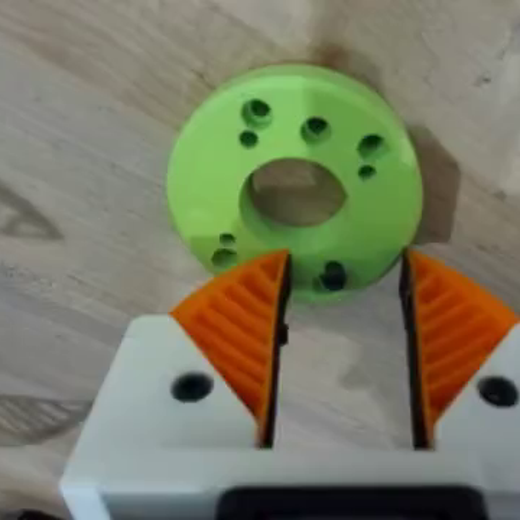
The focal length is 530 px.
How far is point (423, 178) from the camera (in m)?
0.197
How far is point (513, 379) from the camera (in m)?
0.128
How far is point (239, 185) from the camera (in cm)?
19.0
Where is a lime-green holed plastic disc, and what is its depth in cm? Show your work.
Pixel: (292, 113)
Edges: (176, 140), (419, 218)
Span in pixels = sqrt((419 - 176)^2 + (218 - 140)^2) = 255 px
True span ≈ 9.1 cm
Distance = focal length * true span / span in pixels = 530 * 9.1 / 255 = 18.9 cm
